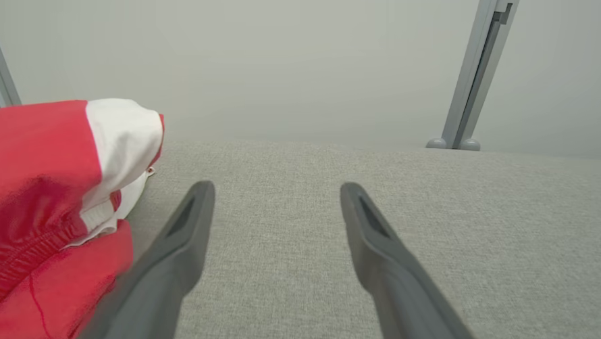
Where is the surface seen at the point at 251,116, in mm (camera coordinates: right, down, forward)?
(-104, -112, 701)

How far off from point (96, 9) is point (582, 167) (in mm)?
796

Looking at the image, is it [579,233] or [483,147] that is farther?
[483,147]

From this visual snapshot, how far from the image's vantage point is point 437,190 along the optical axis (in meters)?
0.32

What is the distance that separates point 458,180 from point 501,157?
0.08 m

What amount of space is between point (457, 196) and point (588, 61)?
1.690ft

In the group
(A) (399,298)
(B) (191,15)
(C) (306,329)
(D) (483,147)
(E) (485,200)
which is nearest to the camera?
(A) (399,298)

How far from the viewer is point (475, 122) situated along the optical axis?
0.67 metres

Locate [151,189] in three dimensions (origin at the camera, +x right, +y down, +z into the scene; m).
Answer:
(-0.143, 0.019, 0.312)

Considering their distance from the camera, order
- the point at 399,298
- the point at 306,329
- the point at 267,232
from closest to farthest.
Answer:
the point at 399,298 < the point at 306,329 < the point at 267,232

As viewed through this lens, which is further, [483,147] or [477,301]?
[483,147]

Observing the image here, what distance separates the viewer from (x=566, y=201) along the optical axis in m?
0.30

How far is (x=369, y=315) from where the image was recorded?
20.2cm

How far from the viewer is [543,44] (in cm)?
58.5

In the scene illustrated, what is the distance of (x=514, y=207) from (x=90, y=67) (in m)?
0.77

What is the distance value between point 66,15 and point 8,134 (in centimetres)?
60.7

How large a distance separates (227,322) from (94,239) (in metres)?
0.10

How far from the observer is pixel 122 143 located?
176mm

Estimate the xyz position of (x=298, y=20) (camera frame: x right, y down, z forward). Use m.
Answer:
(-0.005, -0.266, 0.592)

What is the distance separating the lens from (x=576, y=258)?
243mm

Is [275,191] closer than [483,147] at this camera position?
Yes

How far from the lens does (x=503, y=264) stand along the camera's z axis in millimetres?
237

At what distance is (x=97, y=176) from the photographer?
167 mm
